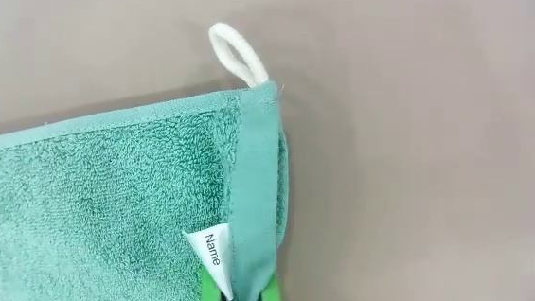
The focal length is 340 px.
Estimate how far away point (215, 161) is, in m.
0.131
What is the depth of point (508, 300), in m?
0.155
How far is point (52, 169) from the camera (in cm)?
13.9
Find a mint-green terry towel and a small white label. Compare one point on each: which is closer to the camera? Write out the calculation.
Mint-green terry towel: at (60, 251), depth: about 14.6 cm
Small white label: at (209, 243), depth: about 12.3 cm
Compare the depths: 12.3 < 14.6
Closer to the camera: small white label
